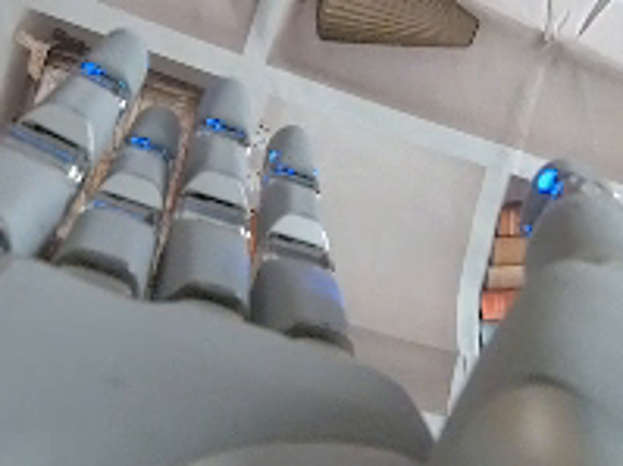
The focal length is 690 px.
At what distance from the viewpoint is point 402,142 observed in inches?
19.78

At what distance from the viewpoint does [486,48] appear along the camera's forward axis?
503 mm

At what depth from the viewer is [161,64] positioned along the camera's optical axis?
0.454 m

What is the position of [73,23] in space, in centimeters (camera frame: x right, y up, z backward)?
(-15.1, 12.4, -43.3)

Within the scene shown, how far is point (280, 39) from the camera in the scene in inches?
18.65

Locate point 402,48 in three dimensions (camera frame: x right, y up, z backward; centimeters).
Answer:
(6.7, 12.7, -49.5)

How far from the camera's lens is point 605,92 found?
1.724 feet

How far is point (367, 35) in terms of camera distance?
486 mm

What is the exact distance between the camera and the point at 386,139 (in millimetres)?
499

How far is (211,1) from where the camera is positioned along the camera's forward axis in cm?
45.7

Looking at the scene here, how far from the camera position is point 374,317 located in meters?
0.495

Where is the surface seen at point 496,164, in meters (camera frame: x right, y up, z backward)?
(0.141, 0.050, -0.519)

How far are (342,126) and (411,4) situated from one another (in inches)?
3.76
